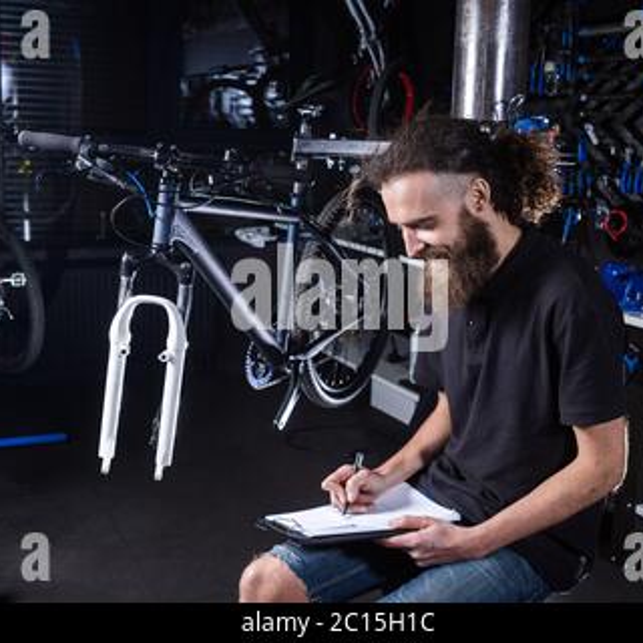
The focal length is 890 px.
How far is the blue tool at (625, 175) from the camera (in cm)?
308.2
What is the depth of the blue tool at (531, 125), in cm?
255.5
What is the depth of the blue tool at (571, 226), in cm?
325.6
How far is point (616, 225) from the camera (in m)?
3.09
